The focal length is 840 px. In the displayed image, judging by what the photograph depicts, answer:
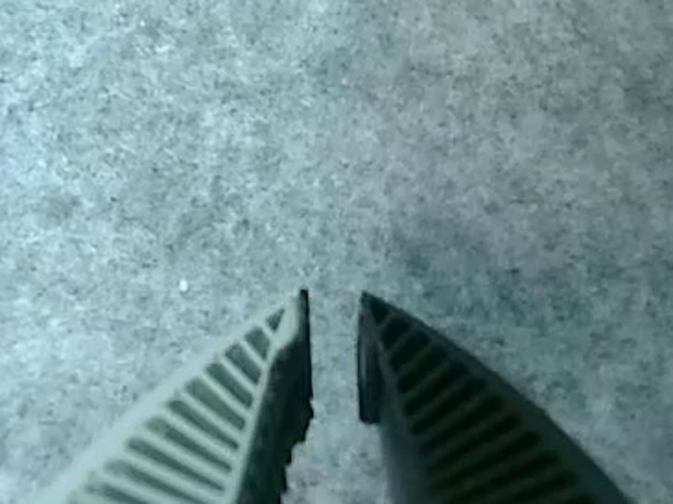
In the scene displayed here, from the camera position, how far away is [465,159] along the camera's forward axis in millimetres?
156

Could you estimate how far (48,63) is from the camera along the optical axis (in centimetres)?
15.5

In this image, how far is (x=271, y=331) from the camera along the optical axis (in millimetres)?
122

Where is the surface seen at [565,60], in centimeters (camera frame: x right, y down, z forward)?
(4.3, -3.6, 15.5)

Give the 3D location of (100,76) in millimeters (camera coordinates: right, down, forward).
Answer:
(-43, -32, 154)

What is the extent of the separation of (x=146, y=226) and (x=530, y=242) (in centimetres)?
7.2

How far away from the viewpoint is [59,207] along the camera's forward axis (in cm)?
15.6

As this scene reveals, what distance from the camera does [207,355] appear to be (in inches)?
4.61

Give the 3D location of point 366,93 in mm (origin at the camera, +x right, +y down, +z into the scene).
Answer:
(5, -30, 155)

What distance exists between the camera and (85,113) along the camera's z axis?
6.10 inches

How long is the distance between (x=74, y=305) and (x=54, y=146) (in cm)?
2.9

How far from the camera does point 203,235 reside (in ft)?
0.514

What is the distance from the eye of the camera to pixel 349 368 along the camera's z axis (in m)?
0.159

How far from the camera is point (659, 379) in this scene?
0.161 m

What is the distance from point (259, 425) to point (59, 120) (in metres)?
0.080

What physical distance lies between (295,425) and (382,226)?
5.1 cm

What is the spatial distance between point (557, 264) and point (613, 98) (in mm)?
33
